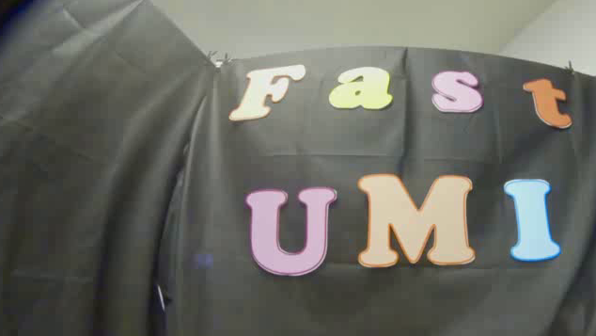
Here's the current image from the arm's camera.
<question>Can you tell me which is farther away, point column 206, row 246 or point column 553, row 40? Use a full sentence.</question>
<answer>Depth comparison of point column 206, row 246 and point column 553, row 40: the farther is point column 553, row 40.</answer>
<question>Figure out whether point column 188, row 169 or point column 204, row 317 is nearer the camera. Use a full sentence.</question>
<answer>The nearer to the camera, of point column 204, row 317 and point column 188, row 169, is point column 204, row 317.</answer>
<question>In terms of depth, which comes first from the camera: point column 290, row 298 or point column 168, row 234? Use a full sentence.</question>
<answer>The nearer to the camera, of point column 290, row 298 and point column 168, row 234, is point column 290, row 298.</answer>
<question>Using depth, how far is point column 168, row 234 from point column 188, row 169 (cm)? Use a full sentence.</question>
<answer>The direct distance between point column 168, row 234 and point column 188, row 169 works out to 29.3 centimetres.</answer>
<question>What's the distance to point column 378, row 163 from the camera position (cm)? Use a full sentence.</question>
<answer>Measured from the camera, point column 378, row 163 is 102.1 centimetres away.</answer>
